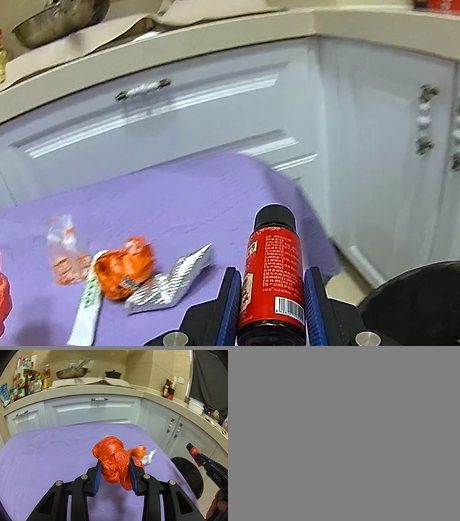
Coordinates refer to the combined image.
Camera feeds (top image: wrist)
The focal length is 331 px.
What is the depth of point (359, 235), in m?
0.87
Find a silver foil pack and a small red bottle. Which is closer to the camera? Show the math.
Silver foil pack: pixel (171, 284), depth ~ 23.6 cm
Small red bottle: pixel (276, 279), depth ~ 11.3 cm
Comparison: 11.3 < 23.6
Closer: small red bottle
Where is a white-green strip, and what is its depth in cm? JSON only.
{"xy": [88, 306], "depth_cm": 22.7}
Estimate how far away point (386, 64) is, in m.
0.54
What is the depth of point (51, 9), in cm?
57.6
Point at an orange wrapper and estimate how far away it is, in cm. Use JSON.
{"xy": [126, 268], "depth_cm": 23.1}
